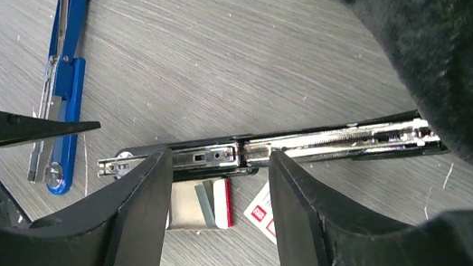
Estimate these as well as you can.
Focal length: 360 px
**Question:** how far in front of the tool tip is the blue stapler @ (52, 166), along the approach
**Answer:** ~4.8 in

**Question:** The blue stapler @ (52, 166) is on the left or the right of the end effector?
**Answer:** Left

